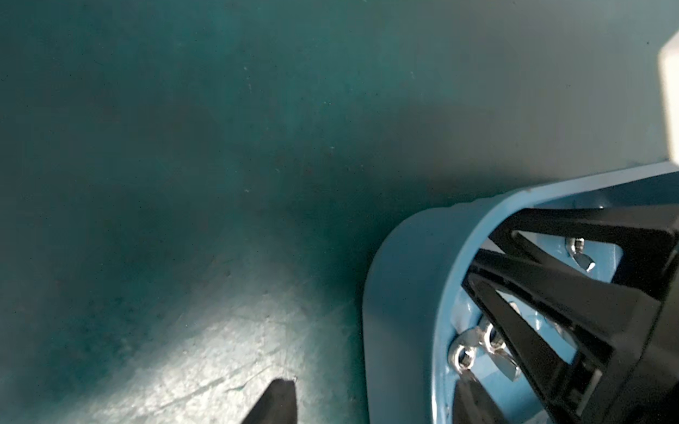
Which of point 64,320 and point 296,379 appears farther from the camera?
point 296,379

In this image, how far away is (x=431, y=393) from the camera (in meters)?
0.108

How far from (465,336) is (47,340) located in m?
0.167

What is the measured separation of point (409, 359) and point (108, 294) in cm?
9.8

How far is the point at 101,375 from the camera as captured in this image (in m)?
0.126

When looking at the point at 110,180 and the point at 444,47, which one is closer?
the point at 110,180

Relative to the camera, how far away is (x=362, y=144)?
0.162m

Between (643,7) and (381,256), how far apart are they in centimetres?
31.7

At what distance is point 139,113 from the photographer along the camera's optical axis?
0.126m

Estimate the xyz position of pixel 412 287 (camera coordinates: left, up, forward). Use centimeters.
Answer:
(-2.5, -2.4, 12.4)

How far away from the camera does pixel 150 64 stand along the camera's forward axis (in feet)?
0.416

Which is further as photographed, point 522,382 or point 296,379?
point 522,382

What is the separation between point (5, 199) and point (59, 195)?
0.039 feet

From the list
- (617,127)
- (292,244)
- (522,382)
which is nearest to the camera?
(292,244)

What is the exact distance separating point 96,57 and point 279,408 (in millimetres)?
112

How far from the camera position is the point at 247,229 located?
0.469 ft

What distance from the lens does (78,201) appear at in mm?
121

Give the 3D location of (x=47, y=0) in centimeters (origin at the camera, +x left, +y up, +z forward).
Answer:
(8.5, 5.9, 11.5)

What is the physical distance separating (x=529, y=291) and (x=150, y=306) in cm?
13.0

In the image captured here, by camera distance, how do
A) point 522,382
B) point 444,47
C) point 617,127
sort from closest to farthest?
point 444,47
point 522,382
point 617,127

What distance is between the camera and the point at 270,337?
149 millimetres

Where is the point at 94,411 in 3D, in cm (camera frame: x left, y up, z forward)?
(7.6, -5.8, 12.6)

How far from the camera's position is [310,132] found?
0.498 ft
